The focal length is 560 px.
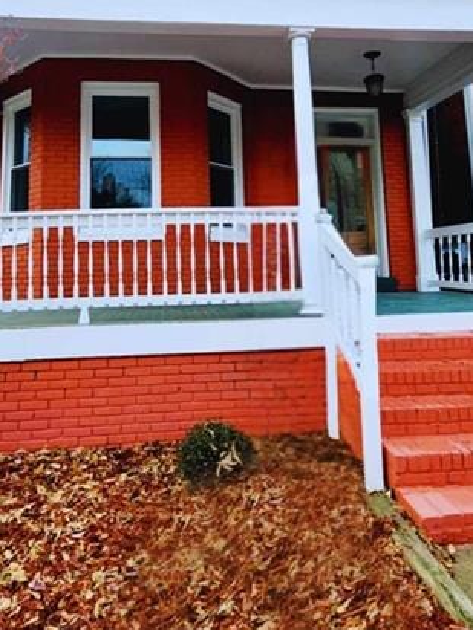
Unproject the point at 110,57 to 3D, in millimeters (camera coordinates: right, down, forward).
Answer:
(-1601, -3285, 6617)

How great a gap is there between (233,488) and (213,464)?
0.76ft

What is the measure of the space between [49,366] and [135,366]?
740 millimetres

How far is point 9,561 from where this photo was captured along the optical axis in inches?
138

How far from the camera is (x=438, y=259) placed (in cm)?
861

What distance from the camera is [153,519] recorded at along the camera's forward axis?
3908mm

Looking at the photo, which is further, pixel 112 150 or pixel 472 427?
pixel 112 150

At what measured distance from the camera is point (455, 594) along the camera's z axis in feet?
9.85

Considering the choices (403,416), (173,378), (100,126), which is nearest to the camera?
(403,416)

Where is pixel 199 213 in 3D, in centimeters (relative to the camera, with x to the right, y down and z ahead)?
(-36, -101, 537)

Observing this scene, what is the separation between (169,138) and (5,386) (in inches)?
143

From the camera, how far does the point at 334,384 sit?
512cm

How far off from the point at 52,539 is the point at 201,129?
5008mm

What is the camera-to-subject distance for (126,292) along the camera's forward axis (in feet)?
21.9

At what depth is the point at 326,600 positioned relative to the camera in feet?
10.0

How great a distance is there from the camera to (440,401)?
448 centimetres

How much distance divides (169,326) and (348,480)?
75.3 inches

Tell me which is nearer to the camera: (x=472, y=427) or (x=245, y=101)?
(x=472, y=427)

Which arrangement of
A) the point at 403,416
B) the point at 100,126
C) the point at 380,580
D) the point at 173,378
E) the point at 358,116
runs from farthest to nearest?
1. the point at 358,116
2. the point at 100,126
3. the point at 173,378
4. the point at 403,416
5. the point at 380,580

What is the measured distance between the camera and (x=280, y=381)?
5234 millimetres

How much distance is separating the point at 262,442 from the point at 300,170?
2.52m

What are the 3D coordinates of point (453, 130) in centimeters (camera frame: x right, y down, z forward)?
(388, -331, 967)

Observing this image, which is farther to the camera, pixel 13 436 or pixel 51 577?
pixel 13 436
